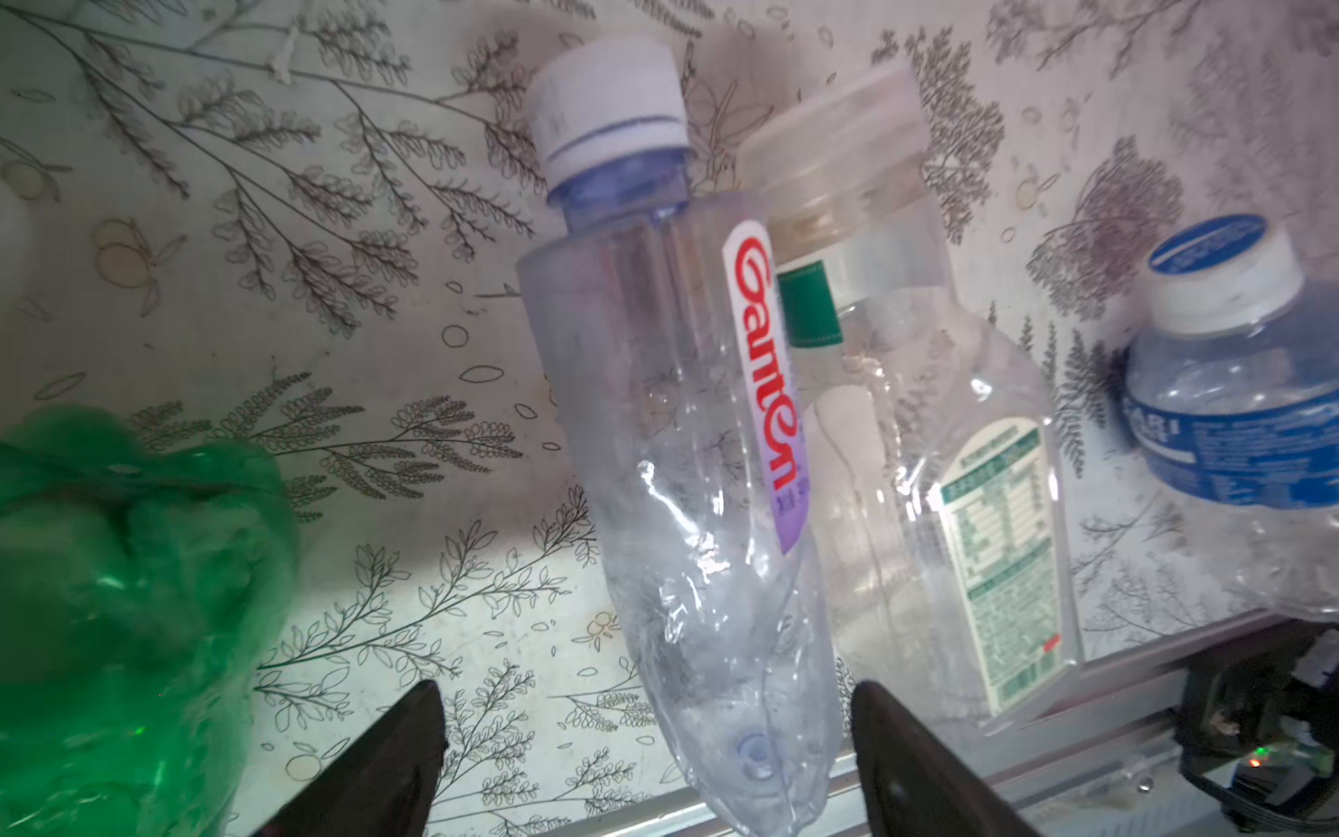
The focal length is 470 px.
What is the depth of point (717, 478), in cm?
9.5
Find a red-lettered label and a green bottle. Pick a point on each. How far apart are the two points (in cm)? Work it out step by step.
Red-lettered label: at (755, 300), depth ~ 9.1 cm
Green bottle: at (146, 545), depth ~ 7.8 cm
Difference in the image plane ~ 11.2 cm
Depth difference = 9.1 - 7.8 = 1.3 cm
Total distance = sqrt(difference in the image plane**2 + depth difference**2) = sqrt(11.2**2 + 1.3**2) = 11.3 cm
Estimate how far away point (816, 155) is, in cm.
9.8
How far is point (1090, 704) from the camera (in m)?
0.240
